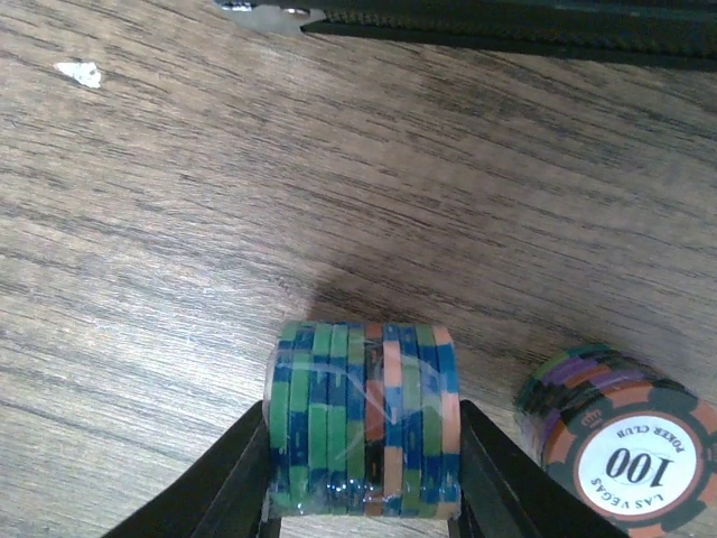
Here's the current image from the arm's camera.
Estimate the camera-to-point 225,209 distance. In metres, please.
0.107
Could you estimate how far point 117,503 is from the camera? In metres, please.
0.128
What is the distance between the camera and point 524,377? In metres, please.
0.114
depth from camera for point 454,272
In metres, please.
0.108
